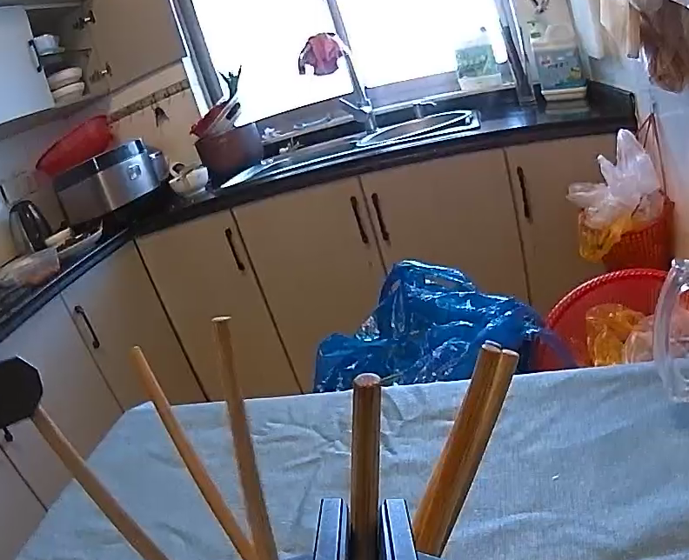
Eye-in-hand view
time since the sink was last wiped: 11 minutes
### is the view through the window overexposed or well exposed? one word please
overexposed

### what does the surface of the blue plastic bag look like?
it's shiny and crinkled all over.

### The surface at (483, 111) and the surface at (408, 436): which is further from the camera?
surface at (483, 111)

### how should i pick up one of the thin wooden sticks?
grip it gently near the middle

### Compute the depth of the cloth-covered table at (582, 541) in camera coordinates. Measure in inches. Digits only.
11.1

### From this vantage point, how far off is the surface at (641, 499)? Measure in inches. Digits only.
11.6

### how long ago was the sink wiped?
11 minutes ago

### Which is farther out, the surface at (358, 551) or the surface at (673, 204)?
surface at (673, 204)

